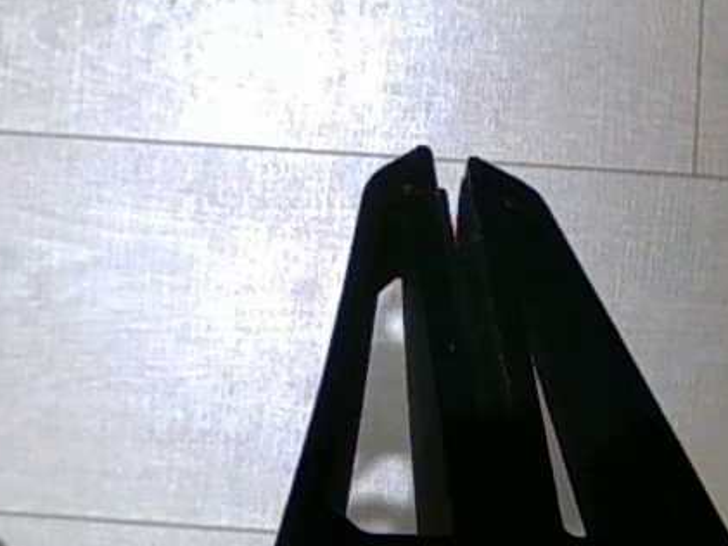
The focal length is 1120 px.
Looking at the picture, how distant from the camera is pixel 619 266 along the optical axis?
1.889 feet

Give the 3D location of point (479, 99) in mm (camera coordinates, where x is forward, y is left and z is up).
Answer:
(576, -60, 90)

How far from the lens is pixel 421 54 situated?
576 mm

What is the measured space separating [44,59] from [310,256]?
17.2cm

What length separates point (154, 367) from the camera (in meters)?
0.57

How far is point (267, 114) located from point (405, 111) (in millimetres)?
71

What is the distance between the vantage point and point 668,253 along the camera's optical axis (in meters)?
0.57

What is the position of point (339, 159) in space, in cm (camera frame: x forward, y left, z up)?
(57.6, 1.2, 5.9)

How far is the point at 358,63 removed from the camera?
576mm

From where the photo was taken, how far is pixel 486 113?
0.58 metres

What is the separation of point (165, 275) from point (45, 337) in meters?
0.07

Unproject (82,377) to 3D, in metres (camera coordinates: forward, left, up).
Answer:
(0.575, 0.144, -0.053)

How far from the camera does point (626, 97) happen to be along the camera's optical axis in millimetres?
575

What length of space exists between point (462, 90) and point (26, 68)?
22.6cm

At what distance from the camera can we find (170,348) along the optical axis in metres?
0.57

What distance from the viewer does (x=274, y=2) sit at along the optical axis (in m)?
0.58
